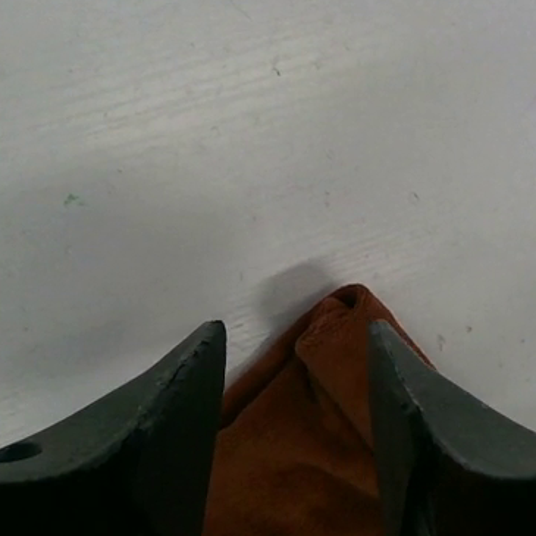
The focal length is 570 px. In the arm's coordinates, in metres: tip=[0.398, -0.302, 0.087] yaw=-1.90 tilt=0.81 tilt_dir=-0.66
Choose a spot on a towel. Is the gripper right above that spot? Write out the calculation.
Towel: pixel (304, 448)
Going straight down, the gripper lands at: (240, 281)
Gap right in the image ≈ 0.023 m
Gap up in the image ≈ -0.066 m
Image right, in the arm's axes = (cos(yaw), sin(yaw)) = (cos(-1.90), sin(-1.90)) = (-0.323, -0.946)
Image up, in the arm's axes = (-sin(yaw), cos(yaw)) = (0.946, -0.323)
Move = gap right * image right + gap up * image up = 0.023 * (-0.323, -0.946) + (-0.066) * (0.946, -0.323) = (-0.070, 0.000) m
Goal = tip + move = (0.398, -0.302) + (-0.070, 0.000) = (0.328, -0.302) m
Length of the move = sqrt((-0.070)^2 + 0.000^2) = 0.070 m
Lined up (within 0.02 m)? 0.070 >= 0.02, so no
